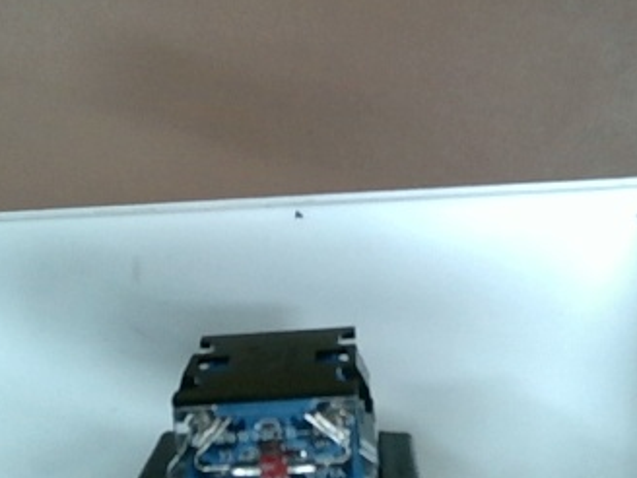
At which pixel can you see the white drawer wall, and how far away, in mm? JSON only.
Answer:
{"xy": [550, 317], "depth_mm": 196}

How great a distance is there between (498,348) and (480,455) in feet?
0.100

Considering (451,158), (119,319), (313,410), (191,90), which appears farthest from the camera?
(191,90)

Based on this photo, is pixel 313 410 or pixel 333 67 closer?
pixel 313 410

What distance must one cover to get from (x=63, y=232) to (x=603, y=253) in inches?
5.76

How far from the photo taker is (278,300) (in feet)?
0.678

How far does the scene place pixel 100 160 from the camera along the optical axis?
0.447 m

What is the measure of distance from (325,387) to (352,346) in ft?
0.048

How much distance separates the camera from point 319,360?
0.154 metres

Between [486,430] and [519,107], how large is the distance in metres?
0.232

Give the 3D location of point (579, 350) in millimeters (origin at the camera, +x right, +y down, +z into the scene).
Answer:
(68, 29, 195)

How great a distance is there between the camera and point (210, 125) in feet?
1.411

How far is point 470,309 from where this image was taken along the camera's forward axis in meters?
0.199

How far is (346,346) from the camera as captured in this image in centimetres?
15.4

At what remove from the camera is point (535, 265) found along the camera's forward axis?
0.194 m

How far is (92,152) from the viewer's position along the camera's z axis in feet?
1.468

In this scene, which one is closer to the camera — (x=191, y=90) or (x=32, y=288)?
(x=32, y=288)

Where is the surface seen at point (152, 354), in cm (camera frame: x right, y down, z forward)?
(-4.7, 3.3, 21.6)

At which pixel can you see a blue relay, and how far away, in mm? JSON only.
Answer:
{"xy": [276, 455], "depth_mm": 138}
